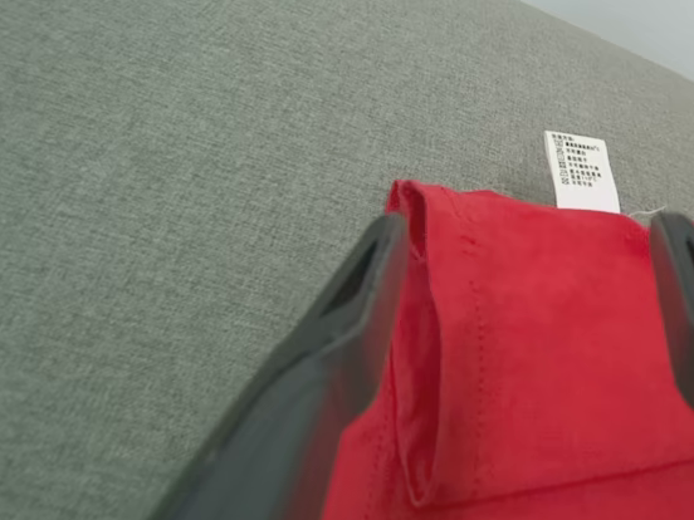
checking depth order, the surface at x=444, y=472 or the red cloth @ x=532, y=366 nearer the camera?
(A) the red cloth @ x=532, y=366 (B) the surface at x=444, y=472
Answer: (B) the surface at x=444, y=472
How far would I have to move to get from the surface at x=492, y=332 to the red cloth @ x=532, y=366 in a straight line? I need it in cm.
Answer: 1.5cm
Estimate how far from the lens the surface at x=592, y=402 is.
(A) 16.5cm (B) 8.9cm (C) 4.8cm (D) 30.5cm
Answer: (A) 16.5cm
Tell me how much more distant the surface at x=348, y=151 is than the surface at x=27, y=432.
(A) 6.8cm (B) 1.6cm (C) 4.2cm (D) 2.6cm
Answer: (A) 6.8cm
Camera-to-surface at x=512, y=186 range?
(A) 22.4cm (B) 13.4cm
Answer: (A) 22.4cm
